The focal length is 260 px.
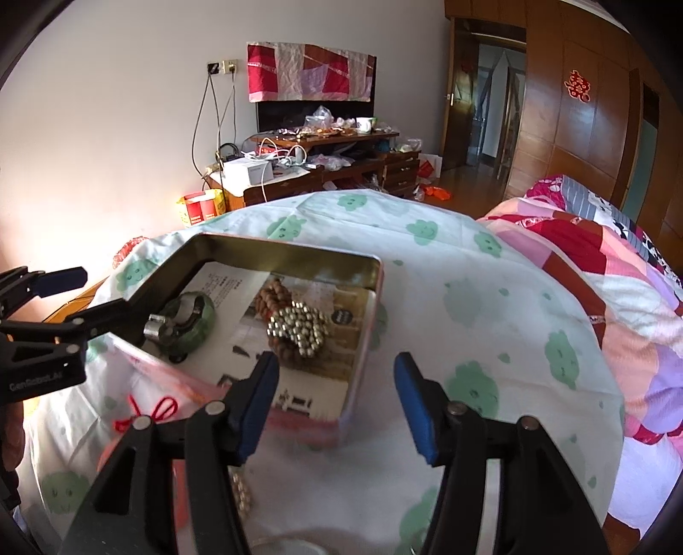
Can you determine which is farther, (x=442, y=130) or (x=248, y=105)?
(x=442, y=130)

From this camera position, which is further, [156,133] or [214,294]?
[156,133]

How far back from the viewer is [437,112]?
7.189ft

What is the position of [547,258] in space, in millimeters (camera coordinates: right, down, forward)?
(388, -60, 355)

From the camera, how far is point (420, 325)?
0.22 metres

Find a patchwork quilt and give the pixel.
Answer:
(598, 265)

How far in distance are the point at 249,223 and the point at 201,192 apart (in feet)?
3.80

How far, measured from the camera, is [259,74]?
0.92 m

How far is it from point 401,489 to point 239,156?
1.53 m

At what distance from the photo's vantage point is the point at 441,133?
7.999 ft

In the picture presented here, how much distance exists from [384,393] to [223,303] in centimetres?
16.7

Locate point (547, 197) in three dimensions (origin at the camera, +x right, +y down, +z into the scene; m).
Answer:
(0.867, -0.377, 0.743)

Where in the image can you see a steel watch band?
(160, 327)

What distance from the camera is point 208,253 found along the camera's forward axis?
26.9cm

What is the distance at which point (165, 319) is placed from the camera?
0.17 metres

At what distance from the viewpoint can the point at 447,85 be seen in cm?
204.5

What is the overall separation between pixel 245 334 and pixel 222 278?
0.08 metres

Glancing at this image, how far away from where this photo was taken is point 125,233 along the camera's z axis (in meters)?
1.07

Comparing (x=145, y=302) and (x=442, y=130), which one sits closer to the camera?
(x=145, y=302)
